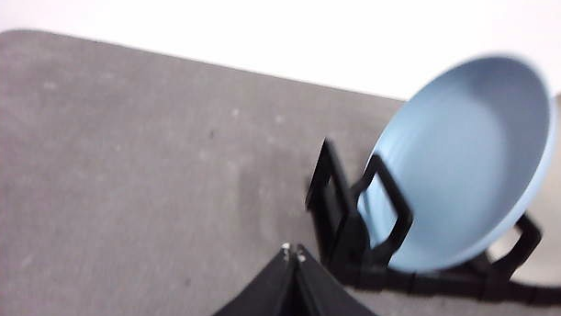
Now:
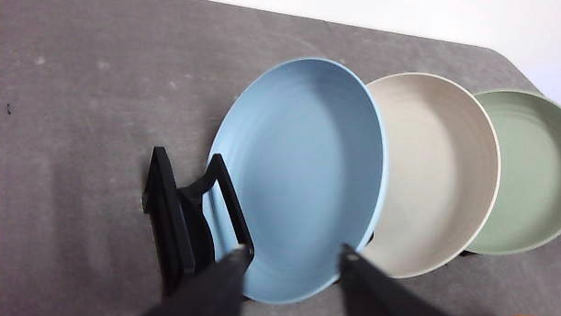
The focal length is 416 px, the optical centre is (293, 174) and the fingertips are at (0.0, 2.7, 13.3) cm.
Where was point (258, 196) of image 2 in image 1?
[413, 193]
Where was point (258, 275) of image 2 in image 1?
[408, 252]
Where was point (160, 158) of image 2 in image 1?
[330, 148]
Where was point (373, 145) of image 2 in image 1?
[538, 123]
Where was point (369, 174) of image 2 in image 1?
[532, 151]
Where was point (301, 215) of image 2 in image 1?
[460, 199]
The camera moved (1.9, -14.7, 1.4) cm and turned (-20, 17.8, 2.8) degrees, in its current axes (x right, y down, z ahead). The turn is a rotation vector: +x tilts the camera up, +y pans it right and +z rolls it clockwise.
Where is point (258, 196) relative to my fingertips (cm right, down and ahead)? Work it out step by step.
Same point in image 1: (413, 193)
Lens distortion: small
Without the rotation = (413, 193) rotated by (20, -17.8, -2.8) degrees = (279, 42)
Shift in y = 42 - 196 = -154 px
Pixels from centre = 42 - 174 = -132 px
Depth = (focal length * move down - pixels from centre * move ahead) / shift = (416 * (-14.7) - (-132) * 1.4) / (-154) = (-6115.2 - (-184.8)) / (-154) = -5930.4 / (-154) = 38.5 cm
Right of the camera = (x - centre x) * depth / focal length = (258 - 293) * 38.5 / 416 = -3.2 cm
Down from the camera = (y - centre y) * depth / focal length = (196 - 174) * 38.5 / 416 = 2.0 cm
From the fingertips = (right, down, depth) - fingertips = (-3.2, 2.0, 38.5) - (0.0, 2.7, 13.3) = (-3.2, -0.7, 25.2) cm
Between the fingers? no
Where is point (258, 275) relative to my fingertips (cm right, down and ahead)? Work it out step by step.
Same point in image 1: (408, 252)
Lens distortion: small
Without the rotation = (408, 252) rotated by (20, -17.8, -2.8) degrees = (275, 102)
Shift in y = 102 - 275 = -173 px
Pixels from centre = 102 - 174 = -72 px
Depth = (focal length * move down - pixels from centre * move ahead) / shift = (416 * (-14.7) - (-72) * 1.4) / (-173) = (-6115.2 - (-100.8)) / (-173) = -6014.4 / (-173) = 34.8 cm
Right of the camera = (x - centre x) * depth / focal length = (258 - 293) * 34.8 / 416 = -2.9 cm
Down from the camera = (y - centre y) * depth / focal length = (275 - 174) * 34.8 / 416 = 8.4 cm
From the fingertips = (right, down, depth) - fingertips = (-2.9, 8.4, 34.8) - (0.0, 2.7, 13.3) = (-2.9, 5.7, 21.5) cm
Between the fingers? no
